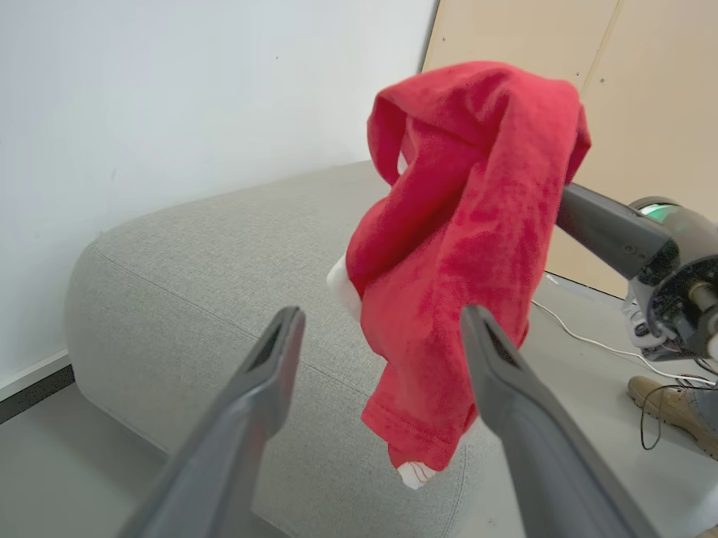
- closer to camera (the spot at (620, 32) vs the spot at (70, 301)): spot at (70, 301)
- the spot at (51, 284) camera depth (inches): 23.0
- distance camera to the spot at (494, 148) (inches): 5.2
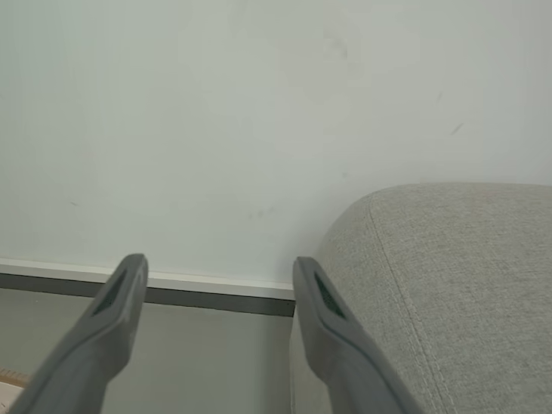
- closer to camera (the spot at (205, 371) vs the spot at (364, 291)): spot at (364, 291)
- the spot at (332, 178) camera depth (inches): 20.2
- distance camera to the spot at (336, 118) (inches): 18.5
